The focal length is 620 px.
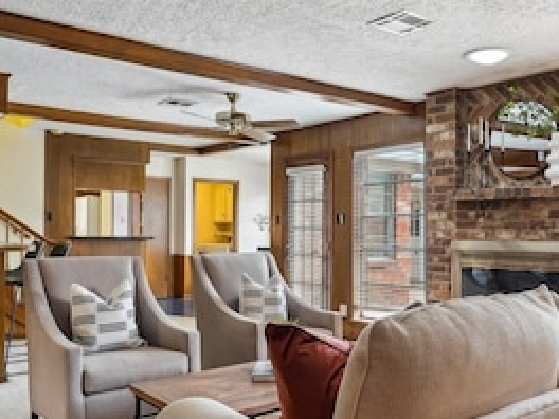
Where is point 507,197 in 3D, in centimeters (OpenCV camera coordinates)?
(174, -9, 458)

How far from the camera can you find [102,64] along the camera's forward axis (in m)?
4.78

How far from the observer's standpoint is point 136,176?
9.13 meters

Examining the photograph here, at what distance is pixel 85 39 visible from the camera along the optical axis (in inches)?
156

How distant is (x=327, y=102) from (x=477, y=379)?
462 centimetres

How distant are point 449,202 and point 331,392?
153 inches

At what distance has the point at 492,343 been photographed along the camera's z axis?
4.28ft

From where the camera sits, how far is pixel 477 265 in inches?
191

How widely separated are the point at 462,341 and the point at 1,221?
7214 mm

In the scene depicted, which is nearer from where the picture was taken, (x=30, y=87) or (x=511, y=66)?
(x=511, y=66)

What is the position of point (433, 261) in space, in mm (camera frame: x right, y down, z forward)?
(1335, 450, 5220)

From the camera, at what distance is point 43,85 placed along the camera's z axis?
5.51 metres

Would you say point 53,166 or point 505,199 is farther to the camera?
point 53,166

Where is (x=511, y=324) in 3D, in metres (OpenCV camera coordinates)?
(0.54, 0.27, 1.38)

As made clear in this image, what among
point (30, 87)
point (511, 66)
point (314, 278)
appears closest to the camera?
point (511, 66)

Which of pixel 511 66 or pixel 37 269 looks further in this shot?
pixel 511 66

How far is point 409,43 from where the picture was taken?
3966 mm

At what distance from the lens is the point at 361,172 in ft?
21.2

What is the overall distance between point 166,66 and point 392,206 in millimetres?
2782

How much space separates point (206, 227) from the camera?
39.9ft

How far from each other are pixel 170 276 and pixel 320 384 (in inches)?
350

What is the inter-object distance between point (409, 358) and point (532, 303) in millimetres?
527

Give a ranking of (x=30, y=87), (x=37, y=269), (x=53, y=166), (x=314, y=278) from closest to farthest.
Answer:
(x=37, y=269) < (x=30, y=87) < (x=314, y=278) < (x=53, y=166)
